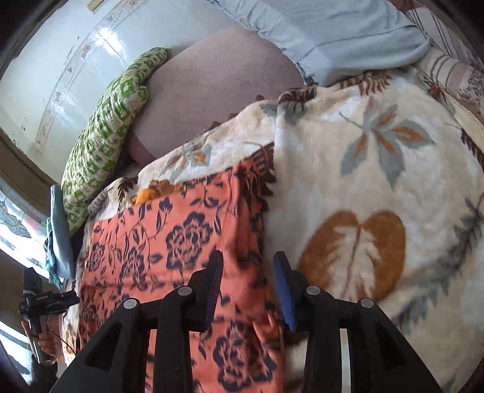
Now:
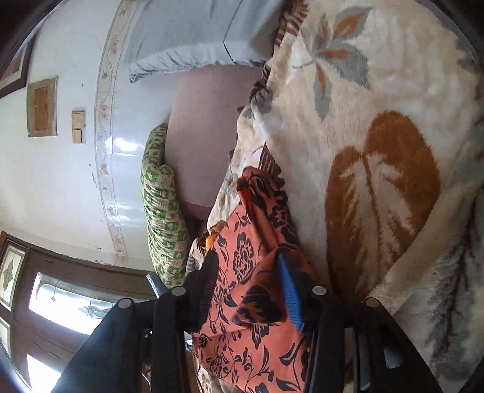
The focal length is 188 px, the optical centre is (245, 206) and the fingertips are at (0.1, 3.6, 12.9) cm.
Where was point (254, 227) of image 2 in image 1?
[237, 222]
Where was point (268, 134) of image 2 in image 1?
[282, 145]
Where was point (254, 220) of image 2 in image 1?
[238, 214]
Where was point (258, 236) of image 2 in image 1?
[235, 232]
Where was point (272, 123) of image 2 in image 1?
[291, 139]
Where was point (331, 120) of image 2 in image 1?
[349, 182]
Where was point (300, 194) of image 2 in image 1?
[286, 217]
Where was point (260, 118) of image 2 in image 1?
[282, 125]
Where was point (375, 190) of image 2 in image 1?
[356, 256]
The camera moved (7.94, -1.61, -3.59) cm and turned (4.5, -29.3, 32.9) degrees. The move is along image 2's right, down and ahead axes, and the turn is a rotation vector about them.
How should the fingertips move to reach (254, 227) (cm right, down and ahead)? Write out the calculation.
Same point in image 1: (237, 222)
Lens distortion: small
Without the rotation = (237, 222) rotated by (-4.5, 29.3, -32.9) degrees = (352, 212)
Disparity in x = 352 − 254 = 98 px
Pixels from centre = 352 − 245 = 107 px
Depth = (focal length × move right − pixels from centre × move ahead) / disparity = (188 × 7.94 − 107 × (-3.59)) / 98 = (1492.72 − (-384.13)) / 98 = 1876.85 / 98 = 19.2 cm
Right of the camera = (x − centre x) × depth / focal length = (254 − 245) × 19.2 / 188 = 0.9 cm
Down from the camera = (y − centre y) × depth / focal length = (227 − 206) × 19.2 / 188 = 2.1 cm
Offset = (right, down, depth) − fingertips = (0.9, 2.1, 19.2) − (0.1, 3.6, 12.9) = (0.8, -1.5, 6.3) cm
If I closed now, would that point be between the fingertips? no
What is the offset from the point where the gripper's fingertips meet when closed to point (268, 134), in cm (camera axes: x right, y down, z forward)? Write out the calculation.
Same point in image 1: (282, 145)
Lens distortion: small
Without the rotation = (282, 145) rotated by (-4.5, 29.3, -32.9) degrees = (347, 108)
Disparity in x = 347 − 268 = 79 px
Pixels from centre = 347 − 245 = 102 px
Depth = (focal length × move right − pixels from centre × move ahead) / disparity = (188 × 7.94 − 102 × (-3.59)) / 79 = (1492.72 − (-366.18)) / 79 = 1858.9 / 79 = 23.5 cm
Right of the camera ≈ 3.1 cm
Down from the camera ≈ -9.6 cm
Offset = (right, down, depth) − fingertips = (3.1, -9.6, 23.5) − (0.1, 3.6, 12.9) = (3.0, -13.2, 10.6) cm
If I closed now, would that point be between the fingertips? no
